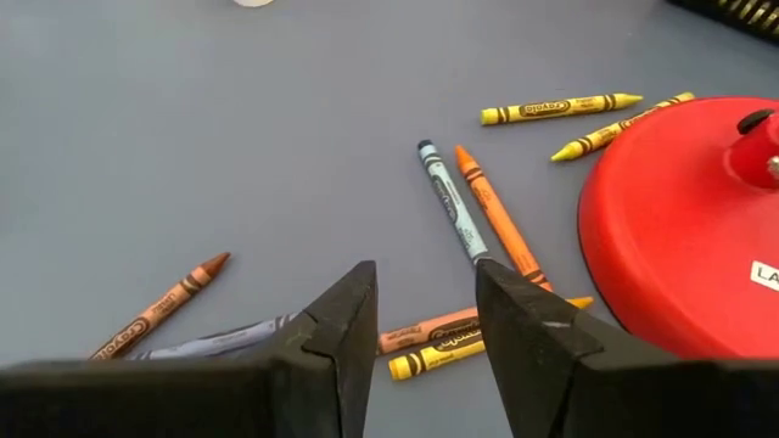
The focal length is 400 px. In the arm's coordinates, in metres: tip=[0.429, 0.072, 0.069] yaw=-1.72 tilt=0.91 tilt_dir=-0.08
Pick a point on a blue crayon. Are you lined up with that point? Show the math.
Blue crayon: at (444, 189)
Where the gripper would land, going straight down: (428, 346)
Offset right in the picture ≈ 0.012 m
Offset up in the picture ≈ 0.077 m
Picture right, in the arm's axes = (cos(yaw), sin(yaw)) = (cos(-1.72), sin(-1.72)) = (-0.149, -0.989)
Picture up, in the arm's axes = (-sin(yaw), cos(yaw)) = (0.989, -0.149)
Move = offset right * picture right + offset up * picture up = 0.012 * (-0.149, -0.989) + 0.077 * (0.989, -0.149) = (0.074, -0.023) m
Target = tip + move = (0.429, 0.072) + (0.074, -0.023) = (0.503, 0.049) m
Distance to move = sqrt(0.074^2 + (-0.023)^2) = 0.077 m
Lined up (within 0.02 m)? 0.077 >= 0.02, so no
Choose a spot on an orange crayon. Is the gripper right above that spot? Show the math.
Orange crayon: at (152, 316)
Where the gripper would land, going straight down: (428, 346)
Offset right in the picture ≈ -0.121 m
Offset up in the picture ≈ 0.013 m
Picture right, in the arm's axes = (cos(yaw), sin(yaw)) = (cos(-1.72), sin(-1.72)) = (-0.149, -0.989)
Picture up, in the arm's axes = (-sin(yaw), cos(yaw)) = (0.989, -0.149)
Move = offset right * picture right + offset up * picture up = -0.121 * (-0.149, -0.989) + 0.013 * (0.989, -0.149) = (0.031, 0.118) m
Target = tip + move = (0.429, 0.072) + (0.031, 0.118) = (0.460, 0.190) m
Distance to move = sqrt(0.031^2 + 0.118^2) = 0.122 m
Lined up (within 0.02 m)? 0.122 >= 0.02, so no
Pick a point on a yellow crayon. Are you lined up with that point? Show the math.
Yellow crayon: at (597, 104)
Where the gripper would land, going straight down: (428, 346)
Offset right in the picture ≈ 0.100 m
Offset up in the picture ≈ 0.129 m
Picture right, in the arm's axes = (cos(yaw), sin(yaw)) = (cos(-1.72), sin(-1.72)) = (-0.149, -0.989)
Picture up, in the arm's axes = (-sin(yaw), cos(yaw)) = (0.989, -0.149)
Move = offset right * picture right + offset up * picture up = 0.100 * (-0.149, -0.989) + 0.129 * (0.989, -0.149) = (0.113, -0.118) m
Target = tip + move = (0.429, 0.072) + (0.113, -0.118) = (0.542, -0.046) m
Distance to move = sqrt(0.113^2 + (-0.118)^2) = 0.163 m
Lined up (within 0.02 m)? 0.163 >= 0.02, so no
